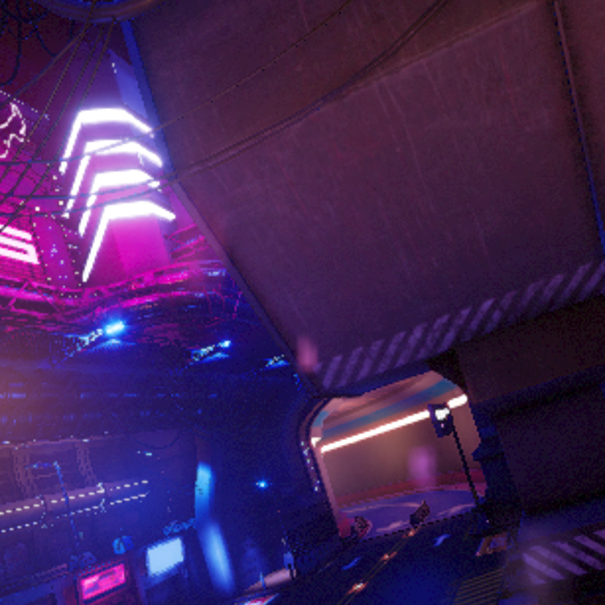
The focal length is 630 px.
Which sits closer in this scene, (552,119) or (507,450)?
(552,119)

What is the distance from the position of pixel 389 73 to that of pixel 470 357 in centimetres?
504

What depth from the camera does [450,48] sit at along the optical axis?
887cm

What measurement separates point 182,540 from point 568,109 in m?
33.4

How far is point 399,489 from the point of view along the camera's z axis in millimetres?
73490

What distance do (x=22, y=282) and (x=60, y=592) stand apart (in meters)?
18.3

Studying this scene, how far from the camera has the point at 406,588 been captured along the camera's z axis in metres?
25.5

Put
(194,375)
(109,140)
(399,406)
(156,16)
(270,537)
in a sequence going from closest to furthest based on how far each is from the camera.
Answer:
(156,16) < (194,375) < (270,537) < (109,140) < (399,406)

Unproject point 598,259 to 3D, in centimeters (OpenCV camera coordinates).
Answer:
(497, -67, 1038)

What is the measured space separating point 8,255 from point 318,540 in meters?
25.9

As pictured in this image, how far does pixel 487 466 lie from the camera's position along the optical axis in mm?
37361

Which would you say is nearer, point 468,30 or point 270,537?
point 468,30

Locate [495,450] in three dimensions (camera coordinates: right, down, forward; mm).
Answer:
(12005, 9226, 37065)

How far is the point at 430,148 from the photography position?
31.5 ft

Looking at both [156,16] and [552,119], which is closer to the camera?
[552,119]

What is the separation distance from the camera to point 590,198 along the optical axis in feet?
32.2

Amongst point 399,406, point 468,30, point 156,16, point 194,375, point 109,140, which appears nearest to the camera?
point 468,30

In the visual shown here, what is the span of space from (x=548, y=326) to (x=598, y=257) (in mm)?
1424

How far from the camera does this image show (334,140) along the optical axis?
9.66 meters

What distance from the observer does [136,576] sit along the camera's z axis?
31.9 meters

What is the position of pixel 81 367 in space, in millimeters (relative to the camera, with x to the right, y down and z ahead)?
(-8212, 2667, 24539)

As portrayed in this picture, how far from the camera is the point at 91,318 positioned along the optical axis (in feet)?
122

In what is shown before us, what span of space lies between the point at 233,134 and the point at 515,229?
181 inches
